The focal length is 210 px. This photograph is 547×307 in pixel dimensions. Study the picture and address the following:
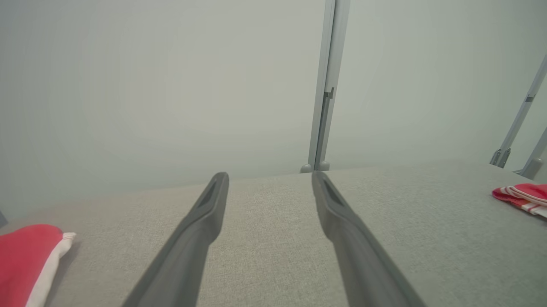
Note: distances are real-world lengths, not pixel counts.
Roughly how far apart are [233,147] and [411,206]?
1.586 ft

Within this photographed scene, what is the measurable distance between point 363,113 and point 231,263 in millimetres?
669

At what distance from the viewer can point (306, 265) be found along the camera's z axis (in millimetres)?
232

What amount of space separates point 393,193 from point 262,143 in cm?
40.6

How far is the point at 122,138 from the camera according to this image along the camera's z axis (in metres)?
0.550

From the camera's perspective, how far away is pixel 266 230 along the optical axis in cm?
27.9

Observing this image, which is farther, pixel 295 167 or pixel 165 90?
pixel 295 167

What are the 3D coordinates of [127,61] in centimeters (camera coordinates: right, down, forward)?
(-34.8, -24.5, 48.4)

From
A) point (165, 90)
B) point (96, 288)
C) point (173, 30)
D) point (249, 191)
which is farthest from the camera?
point (165, 90)

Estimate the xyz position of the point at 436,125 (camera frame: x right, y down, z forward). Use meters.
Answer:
(0.640, -0.152, 0.808)

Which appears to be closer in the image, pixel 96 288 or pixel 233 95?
pixel 96 288

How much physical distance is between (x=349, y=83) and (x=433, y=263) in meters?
0.571

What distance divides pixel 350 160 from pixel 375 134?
5.20 inches

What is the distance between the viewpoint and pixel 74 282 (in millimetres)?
205

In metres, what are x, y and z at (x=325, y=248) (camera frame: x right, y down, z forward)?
(0.062, 0.104, 0.253)

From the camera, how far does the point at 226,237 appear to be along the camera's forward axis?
0.875 ft

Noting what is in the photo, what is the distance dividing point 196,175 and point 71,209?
0.345 metres

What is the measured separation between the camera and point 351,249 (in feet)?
0.223

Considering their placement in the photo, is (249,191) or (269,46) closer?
(249,191)

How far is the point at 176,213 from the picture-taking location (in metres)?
0.311

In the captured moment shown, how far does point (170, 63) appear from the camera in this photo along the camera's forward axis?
1.674 ft

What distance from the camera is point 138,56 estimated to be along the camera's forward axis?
0.485m

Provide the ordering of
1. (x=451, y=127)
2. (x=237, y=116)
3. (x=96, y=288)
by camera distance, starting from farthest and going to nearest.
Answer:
(x=451, y=127) → (x=237, y=116) → (x=96, y=288)
